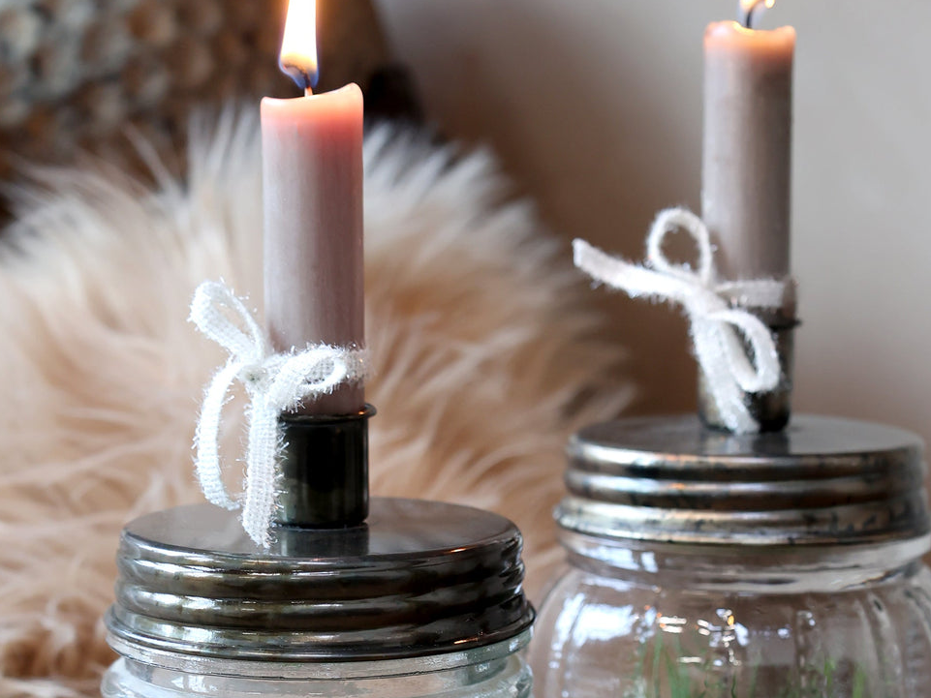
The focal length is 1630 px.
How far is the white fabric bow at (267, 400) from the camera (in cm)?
44.6
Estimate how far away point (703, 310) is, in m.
0.545
